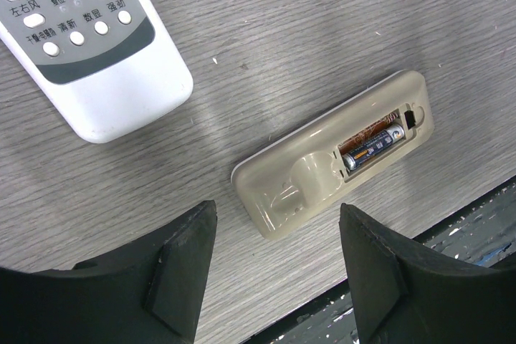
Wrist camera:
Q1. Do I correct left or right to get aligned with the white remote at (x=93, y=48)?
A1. That's left.

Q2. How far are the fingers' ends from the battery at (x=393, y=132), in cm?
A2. 8.9 cm in a straight line.

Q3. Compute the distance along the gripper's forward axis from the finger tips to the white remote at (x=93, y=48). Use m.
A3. 0.032 m forward.

